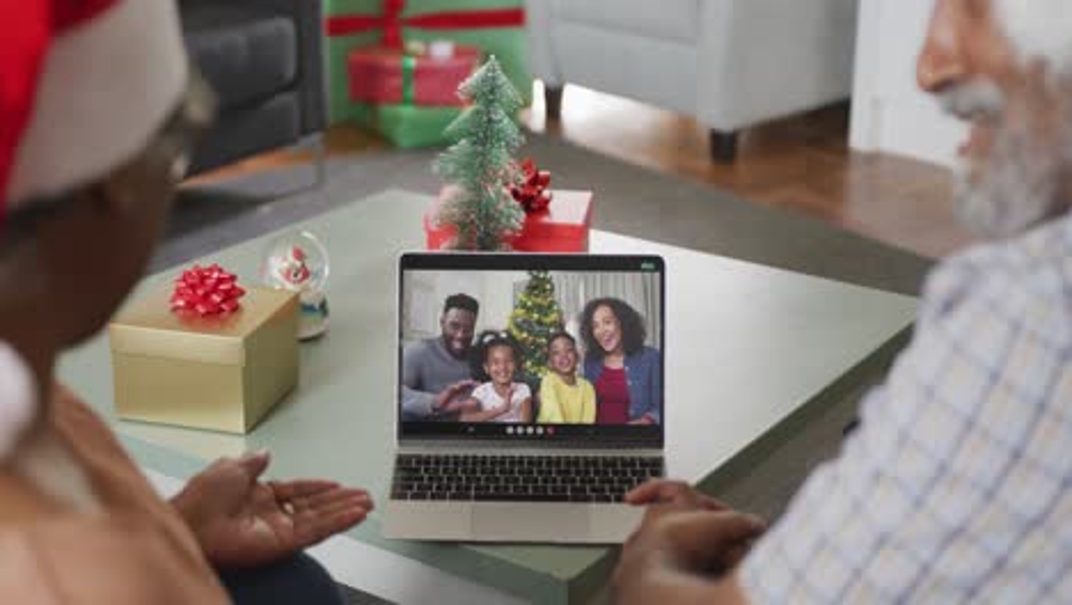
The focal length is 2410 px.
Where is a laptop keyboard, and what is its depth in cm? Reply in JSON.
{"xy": [521, 477], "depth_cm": 254.6}
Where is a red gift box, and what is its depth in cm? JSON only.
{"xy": [537, 225], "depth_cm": 304.7}
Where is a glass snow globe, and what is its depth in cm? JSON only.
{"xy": [301, 278], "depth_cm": 294.7}
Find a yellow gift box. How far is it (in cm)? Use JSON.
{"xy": [205, 360], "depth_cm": 263.7}
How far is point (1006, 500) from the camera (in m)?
1.77
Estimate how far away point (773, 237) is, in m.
4.14
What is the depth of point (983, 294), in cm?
176.3
